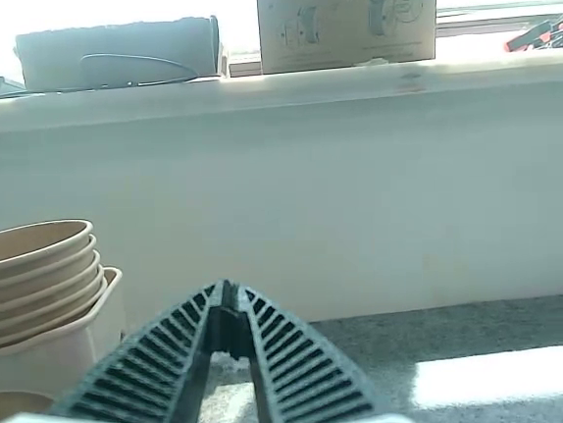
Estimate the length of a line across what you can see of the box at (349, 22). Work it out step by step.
Physical size ≈ 18.6 cm
Opposite edges: (259, 22), (435, 22)
Size in pixels = 435 - 259 = 176 px
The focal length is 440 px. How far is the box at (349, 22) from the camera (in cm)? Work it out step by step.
Depth = focal length * physical size / size in pixels = 440 * 18.6 / 176 = 46.5 cm
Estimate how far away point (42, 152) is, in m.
0.457
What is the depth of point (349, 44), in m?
0.481
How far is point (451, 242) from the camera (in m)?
0.500
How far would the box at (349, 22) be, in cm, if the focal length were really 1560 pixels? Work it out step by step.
Depth = focal length * physical size / size in pixels = 1560 * 18.6 / 176 = 164.9 cm
